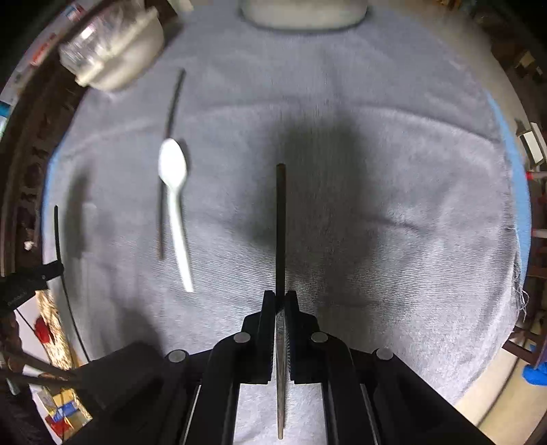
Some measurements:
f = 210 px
> Along the viewing direction, how far away is the white plastic spoon at <174, 205>, in centimeters? Write N/A for anything that's not in the picture.
17.9 cm or so.
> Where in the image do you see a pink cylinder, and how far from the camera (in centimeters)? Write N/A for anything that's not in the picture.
N/A
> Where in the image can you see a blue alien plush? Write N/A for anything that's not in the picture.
N/A
> Find the distance between pixel <105, 182> and the camera. [centimeters]
Approximately 20.6 cm.
> How far into the scene is the cloth at <392, 257>, counting from the camera, in centimeters? Write N/A for anything that's not in the picture.
The depth is 15.2 cm.
